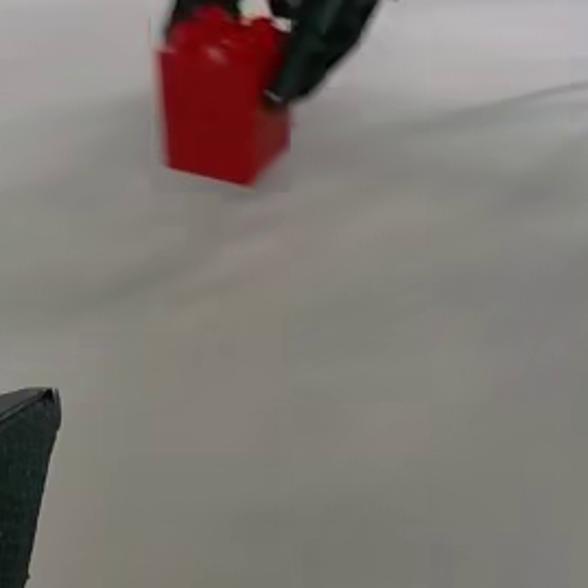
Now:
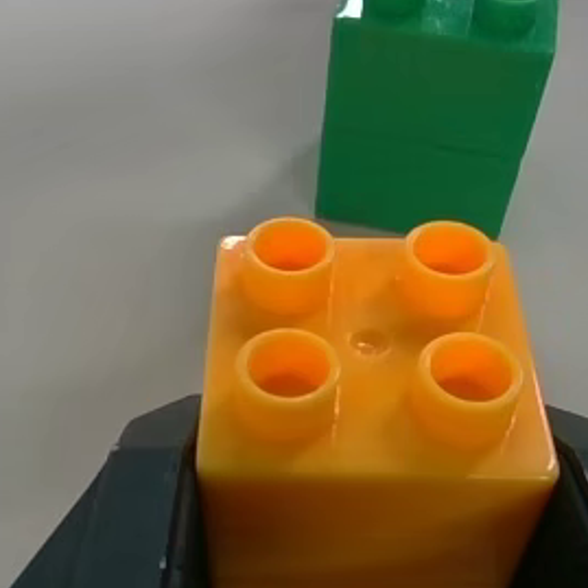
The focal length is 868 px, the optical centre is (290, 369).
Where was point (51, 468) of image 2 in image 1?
out of view
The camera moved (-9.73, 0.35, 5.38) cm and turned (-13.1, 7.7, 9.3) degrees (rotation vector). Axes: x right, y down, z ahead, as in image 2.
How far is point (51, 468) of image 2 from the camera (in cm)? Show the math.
Match in image 1: out of view, so can't triangulate
Estimated depth: about 10.9 cm
